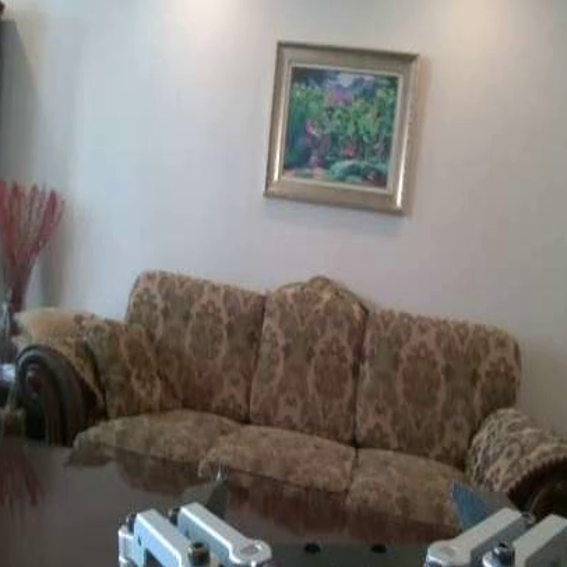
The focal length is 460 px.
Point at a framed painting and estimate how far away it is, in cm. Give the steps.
Pixel: (342, 101)
Edges: (272, 121), (411, 134)
Span in the image = sqrt((411 - 272)^2 + (134 - 121)^2) = 140 px
Physical span: about 78.3 cm
Distance = focal length * physical span / span in the image = 460 * 78.3 / 140 = 257.3 cm
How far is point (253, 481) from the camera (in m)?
1.653
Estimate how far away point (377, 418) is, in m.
2.184
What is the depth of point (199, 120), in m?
2.685
